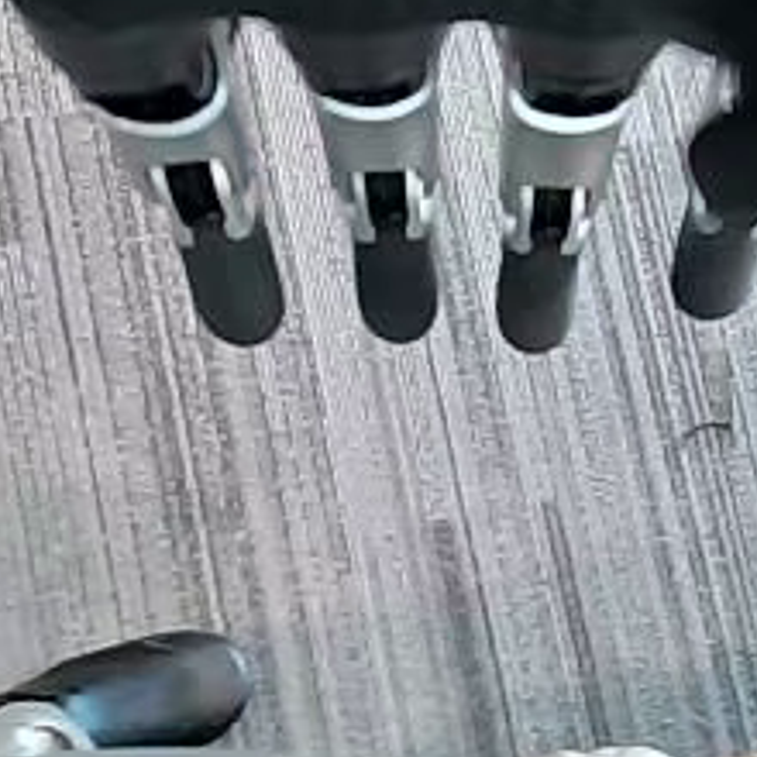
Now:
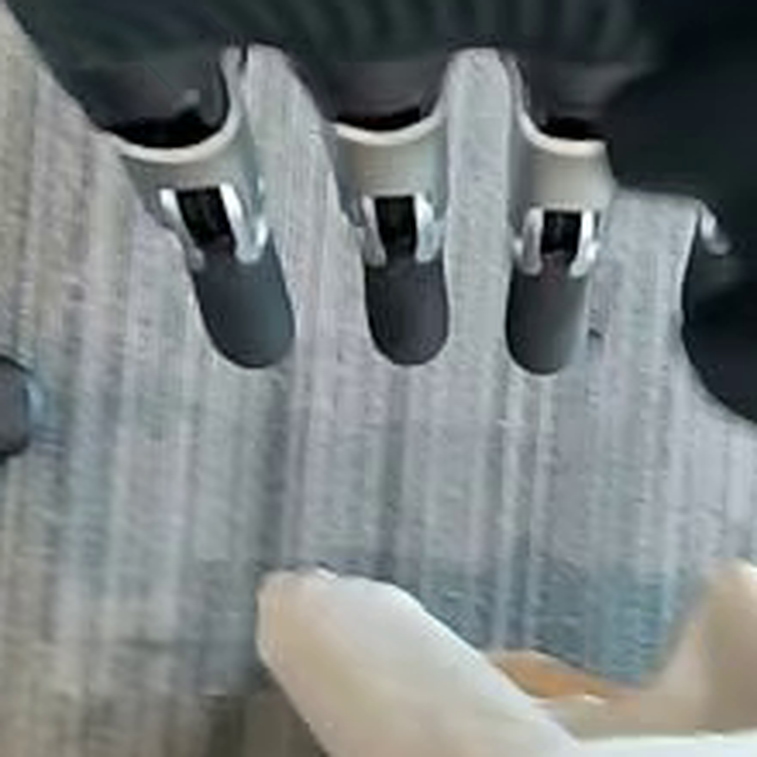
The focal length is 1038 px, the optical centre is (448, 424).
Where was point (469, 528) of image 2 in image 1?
[664, 650]
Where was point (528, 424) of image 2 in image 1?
[687, 532]
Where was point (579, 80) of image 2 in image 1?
on the gripper
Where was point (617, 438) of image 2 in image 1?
out of view
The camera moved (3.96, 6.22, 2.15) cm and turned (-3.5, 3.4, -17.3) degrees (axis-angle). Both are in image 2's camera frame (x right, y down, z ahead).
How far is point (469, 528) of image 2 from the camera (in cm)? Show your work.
Match in image 1: (664, 650)
Lens distortion: small
Corrected for the turn = (664, 650) rotated by (3.5, -3.4, 17.3) degrees = (533, 627)
Disparity in y = 627 - 528 = 99 px
Pixels from centre = 627 - 424 = 203 px
Depth = (focal length * move down - pixels from centre * move ahead) / disparity = (1038 * 6.22 - 203 * 2.15) / 99 = (6456.36 - 436.45) / 99 = 6019.91 / 99 = 60.8 cm
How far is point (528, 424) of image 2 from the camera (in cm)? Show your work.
Match in image 1: (687, 532)
Lens distortion: small
Corrected for the turn = (687, 532) rotated by (3.5, -3.4, 17.3) degrees = (590, 524)
Disparity in y = 524 - 424 = 100 px
Pixels from centre = 524 - 424 = 100 px
Depth = (focal length * move down - pixels from centre * move ahead) / disparity = (1038 * 6.22 - 100 * 2.15) / 100 = (6456.36 - 215) / 100 = 6241.36 / 100 = 62.4 cm
